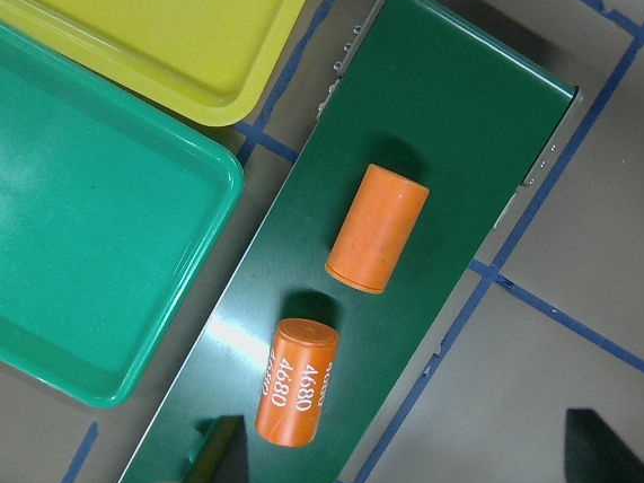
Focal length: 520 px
The displacement from the fingertips to the green tray at column 118, row 198 in the end-effector frame is 21.9 cm left, 5.7 cm up and 29.1 cm forward.
